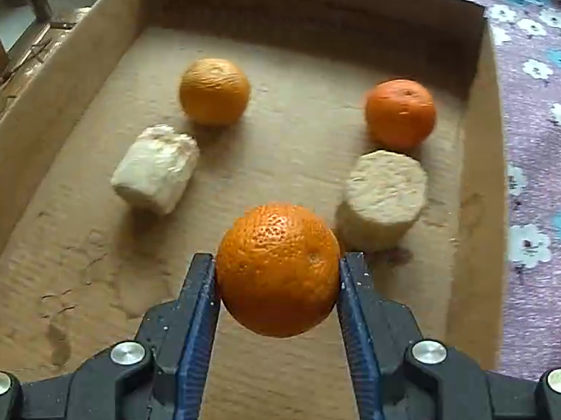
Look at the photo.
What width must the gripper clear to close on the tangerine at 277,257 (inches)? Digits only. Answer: 1.2
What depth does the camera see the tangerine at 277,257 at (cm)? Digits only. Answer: 10.5
